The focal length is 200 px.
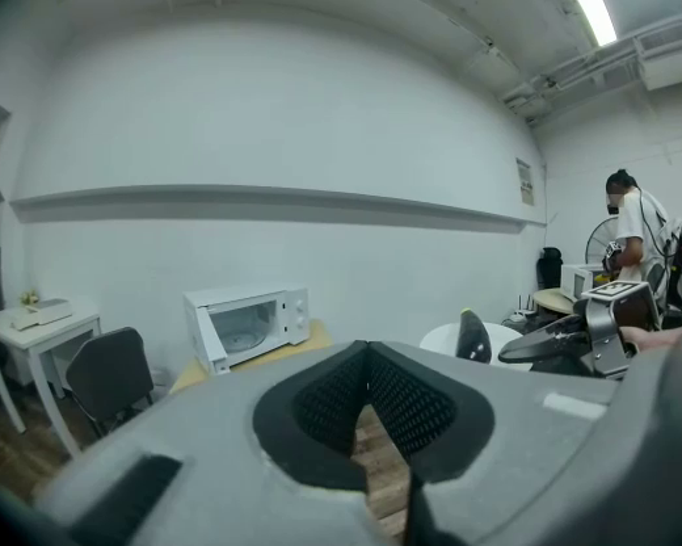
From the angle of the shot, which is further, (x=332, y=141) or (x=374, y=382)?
(x=332, y=141)

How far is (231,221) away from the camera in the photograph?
104.9cm

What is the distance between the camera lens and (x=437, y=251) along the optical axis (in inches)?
58.26

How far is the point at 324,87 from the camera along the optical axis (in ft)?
3.043

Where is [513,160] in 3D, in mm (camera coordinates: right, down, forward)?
(1987, -1272, 1552)

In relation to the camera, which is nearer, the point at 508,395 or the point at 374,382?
the point at 508,395

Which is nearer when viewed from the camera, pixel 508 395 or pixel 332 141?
pixel 508 395

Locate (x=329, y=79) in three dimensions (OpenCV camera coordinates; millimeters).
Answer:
(-114, -1226, 927)

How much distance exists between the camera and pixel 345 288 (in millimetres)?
1280

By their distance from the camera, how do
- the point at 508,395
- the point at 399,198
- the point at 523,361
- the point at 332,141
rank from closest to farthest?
1. the point at 508,395
2. the point at 523,361
3. the point at 332,141
4. the point at 399,198

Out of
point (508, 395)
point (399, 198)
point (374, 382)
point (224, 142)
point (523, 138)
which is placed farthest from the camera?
point (523, 138)

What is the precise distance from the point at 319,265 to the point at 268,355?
0.592 metres

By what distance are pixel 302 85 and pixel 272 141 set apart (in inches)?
17.21

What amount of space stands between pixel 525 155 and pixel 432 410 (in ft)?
10.675

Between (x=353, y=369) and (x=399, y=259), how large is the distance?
4.447ft

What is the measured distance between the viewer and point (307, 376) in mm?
79

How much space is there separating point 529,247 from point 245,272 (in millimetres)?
3173

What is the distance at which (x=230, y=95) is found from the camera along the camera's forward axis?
2.596 ft

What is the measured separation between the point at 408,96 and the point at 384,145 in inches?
21.92

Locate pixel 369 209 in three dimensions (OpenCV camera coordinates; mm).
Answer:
(187, -431, 1281)

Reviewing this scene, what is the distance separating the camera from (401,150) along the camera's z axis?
1.126m

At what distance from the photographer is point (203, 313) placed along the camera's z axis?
554 millimetres

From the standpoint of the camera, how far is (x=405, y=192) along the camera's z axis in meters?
1.169
